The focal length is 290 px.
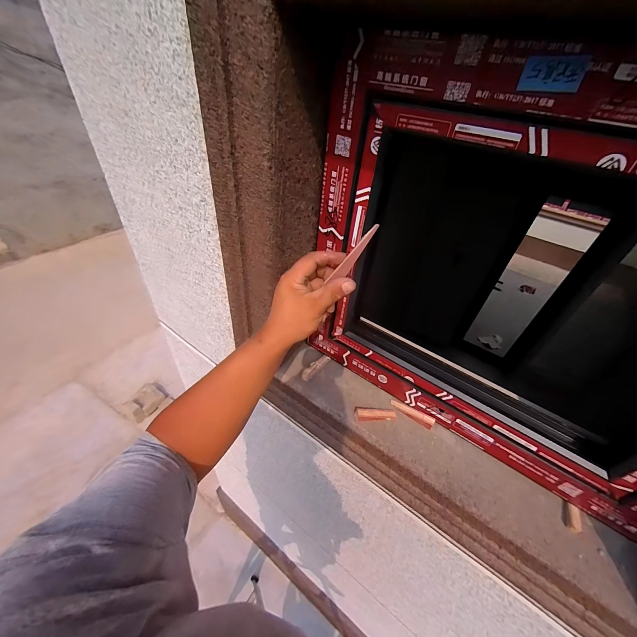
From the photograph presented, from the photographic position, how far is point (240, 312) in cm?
61.4

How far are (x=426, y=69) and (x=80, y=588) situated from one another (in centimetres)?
55.9

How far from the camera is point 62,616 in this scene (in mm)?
171

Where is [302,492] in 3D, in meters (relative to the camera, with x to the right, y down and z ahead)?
(-0.064, 0.709, 1.167)

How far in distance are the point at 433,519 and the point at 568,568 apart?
204mm

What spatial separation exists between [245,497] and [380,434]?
2.24m

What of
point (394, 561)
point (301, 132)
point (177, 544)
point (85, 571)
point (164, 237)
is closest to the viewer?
point (85, 571)

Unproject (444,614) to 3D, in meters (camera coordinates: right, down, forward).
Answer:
(0.404, 0.949, 0.915)

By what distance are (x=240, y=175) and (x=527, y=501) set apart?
29.43 inches

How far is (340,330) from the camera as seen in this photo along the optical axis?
644 mm

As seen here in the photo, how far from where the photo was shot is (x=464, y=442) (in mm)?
587

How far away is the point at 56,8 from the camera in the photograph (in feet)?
1.79

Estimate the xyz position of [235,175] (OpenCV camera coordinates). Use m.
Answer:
(-0.125, -0.217, 0.432)

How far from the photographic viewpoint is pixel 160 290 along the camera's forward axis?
0.96 metres

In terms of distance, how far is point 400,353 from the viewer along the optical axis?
2.081ft

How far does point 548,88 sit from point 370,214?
240 millimetres

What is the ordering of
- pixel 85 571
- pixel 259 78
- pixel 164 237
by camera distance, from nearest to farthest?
pixel 85 571
pixel 259 78
pixel 164 237

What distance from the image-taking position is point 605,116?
269mm

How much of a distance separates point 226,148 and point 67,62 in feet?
1.84

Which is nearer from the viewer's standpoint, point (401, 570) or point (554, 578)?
point (554, 578)

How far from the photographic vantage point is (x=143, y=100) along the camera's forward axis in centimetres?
52.4

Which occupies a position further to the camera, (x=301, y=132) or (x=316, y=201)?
(x=316, y=201)
